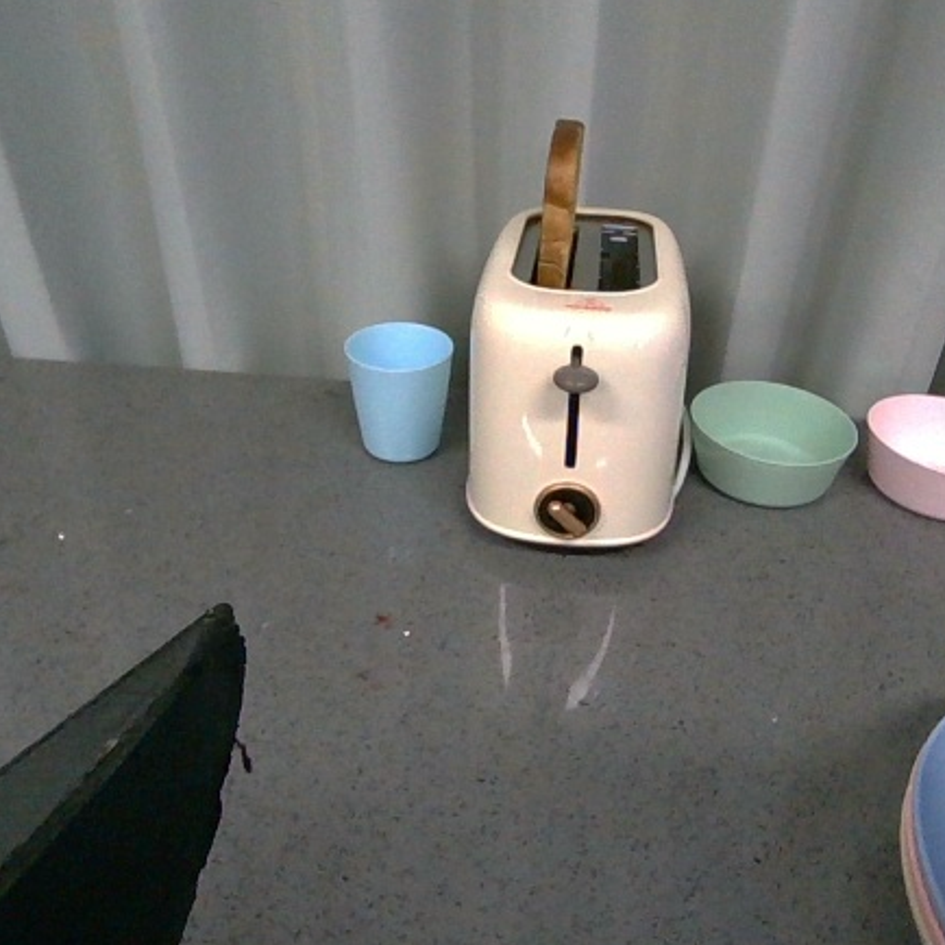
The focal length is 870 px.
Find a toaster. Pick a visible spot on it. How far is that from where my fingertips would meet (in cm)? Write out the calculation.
Where the fingertips would meet: pixel (593, 638), depth ≈ 10.2 cm
Toaster: pixel (578, 366), depth ≈ 45.7 cm
Forward = object depth − fingertip depth = 45.7 − 10.2 = 35.5 cm
Right of the fingertips ≈ 2.3 cm
Down from the fingertips ≈ -6.8 cm
Total distance = √(forward² + right² + down²) = √(35.5² + 2.3² + (-6.8)²) = 36.2 cm
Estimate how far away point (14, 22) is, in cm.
62.9
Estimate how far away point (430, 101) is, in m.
0.634
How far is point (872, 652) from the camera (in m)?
0.490
